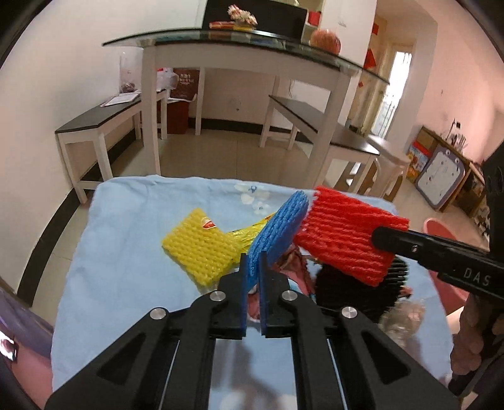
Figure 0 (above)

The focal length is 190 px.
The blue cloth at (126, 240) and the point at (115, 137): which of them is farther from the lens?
The point at (115, 137).
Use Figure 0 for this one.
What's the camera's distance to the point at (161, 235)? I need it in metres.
0.202 m.
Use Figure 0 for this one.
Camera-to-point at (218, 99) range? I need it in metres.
1.507 m.
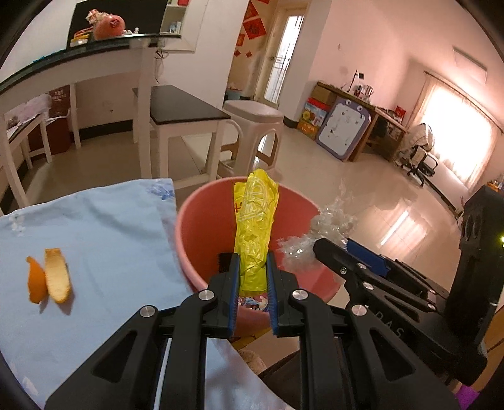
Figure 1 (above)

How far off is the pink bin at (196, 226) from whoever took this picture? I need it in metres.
0.258 m.
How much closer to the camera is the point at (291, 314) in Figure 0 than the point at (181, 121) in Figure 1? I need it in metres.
0.555 m.
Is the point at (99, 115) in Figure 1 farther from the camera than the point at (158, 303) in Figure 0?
Yes.
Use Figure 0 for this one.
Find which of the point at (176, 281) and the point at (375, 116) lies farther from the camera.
The point at (375, 116).
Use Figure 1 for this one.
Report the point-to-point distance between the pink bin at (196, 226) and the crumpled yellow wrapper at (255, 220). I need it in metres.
0.157 m.
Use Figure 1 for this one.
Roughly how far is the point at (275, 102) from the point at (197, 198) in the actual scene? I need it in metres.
2.943 m.
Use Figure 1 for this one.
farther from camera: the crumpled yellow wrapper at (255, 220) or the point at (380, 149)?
The point at (380, 149).
